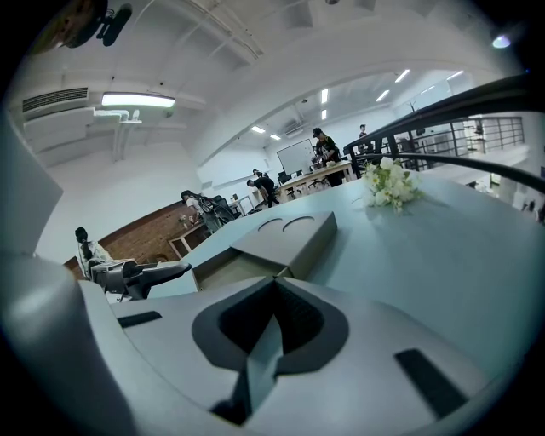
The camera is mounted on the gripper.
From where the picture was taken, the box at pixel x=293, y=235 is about 0.8 ft away.
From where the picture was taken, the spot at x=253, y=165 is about 18.4 ft away.
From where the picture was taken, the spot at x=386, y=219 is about 0.8 ft away.
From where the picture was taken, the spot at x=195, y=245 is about 9.1 ft away.
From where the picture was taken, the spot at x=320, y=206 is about 1.6 ft away.
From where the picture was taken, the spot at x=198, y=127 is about 8.6 ft away.
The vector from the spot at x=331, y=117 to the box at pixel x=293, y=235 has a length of 21.6 ft.
